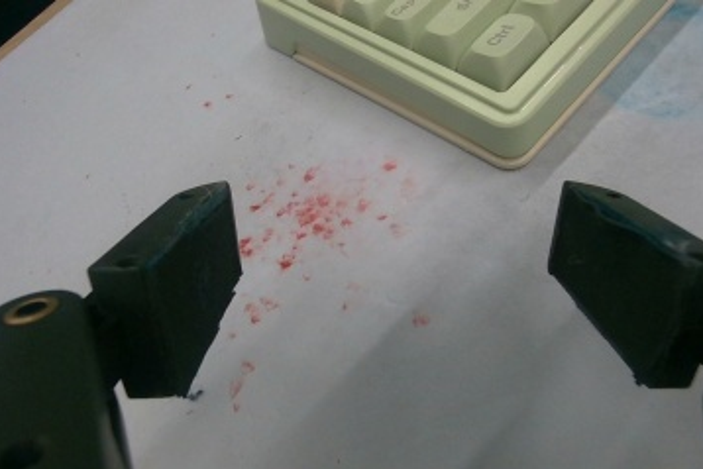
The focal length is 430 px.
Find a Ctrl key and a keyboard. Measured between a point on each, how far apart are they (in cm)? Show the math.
Ctrl key: at (509, 44), depth ≈ 12.2 cm
Keyboard: at (487, 67), depth ≈ 12.4 cm
Difference across the image ≈ 0.8 cm
Depth difference = 12.4 - 12.2 = 0.2 cm
Straight-line distance = √(difference across the image² + depth difference²) = √(0.8² + 0.2²) = 0.8 cm
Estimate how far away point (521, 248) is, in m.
0.124
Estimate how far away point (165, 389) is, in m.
0.075
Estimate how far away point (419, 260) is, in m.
0.133
